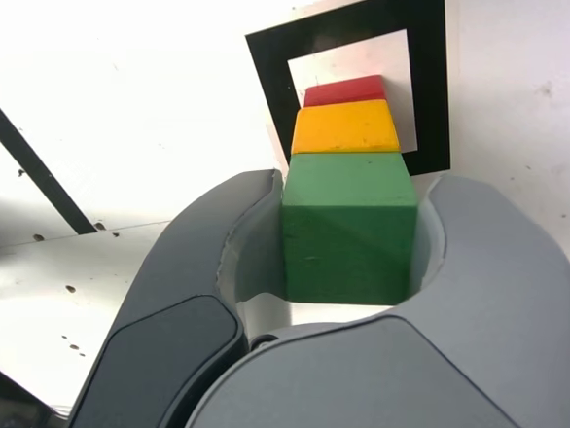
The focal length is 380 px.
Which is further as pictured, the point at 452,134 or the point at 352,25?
the point at 452,134

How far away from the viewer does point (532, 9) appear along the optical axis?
0.569 ft

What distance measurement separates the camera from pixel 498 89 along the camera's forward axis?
19.8 cm

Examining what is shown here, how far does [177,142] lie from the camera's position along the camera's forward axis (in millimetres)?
241

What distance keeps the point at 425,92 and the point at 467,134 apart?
1.45 inches

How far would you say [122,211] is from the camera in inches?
11.26

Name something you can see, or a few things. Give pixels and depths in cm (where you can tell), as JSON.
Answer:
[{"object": "square", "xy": [425, 82], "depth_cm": 20.0}, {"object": "green cube", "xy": [349, 225]}]

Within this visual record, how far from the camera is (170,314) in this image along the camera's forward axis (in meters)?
0.072

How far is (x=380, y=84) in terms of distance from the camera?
0.193 m

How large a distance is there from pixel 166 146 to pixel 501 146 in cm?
20.3

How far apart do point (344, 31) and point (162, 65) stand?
101 millimetres

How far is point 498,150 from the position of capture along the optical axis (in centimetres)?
22.0

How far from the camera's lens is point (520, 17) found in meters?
0.176

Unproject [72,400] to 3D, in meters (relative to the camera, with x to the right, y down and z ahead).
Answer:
(-0.306, 0.268, 0.540)

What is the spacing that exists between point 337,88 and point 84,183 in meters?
0.193

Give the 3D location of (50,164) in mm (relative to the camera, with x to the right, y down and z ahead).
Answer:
(-167, -35, 264)

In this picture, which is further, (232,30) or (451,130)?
(451,130)

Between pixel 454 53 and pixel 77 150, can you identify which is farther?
pixel 77 150
